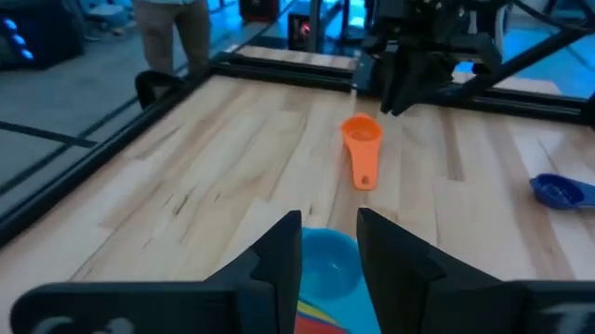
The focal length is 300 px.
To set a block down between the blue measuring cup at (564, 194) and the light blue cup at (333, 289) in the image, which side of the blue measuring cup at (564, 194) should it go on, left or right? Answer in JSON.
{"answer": "left"}

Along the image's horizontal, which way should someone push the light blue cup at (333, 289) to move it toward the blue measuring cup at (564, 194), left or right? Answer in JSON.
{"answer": "right"}

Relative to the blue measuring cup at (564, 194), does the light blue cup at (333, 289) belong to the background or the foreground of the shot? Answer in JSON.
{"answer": "the foreground"}

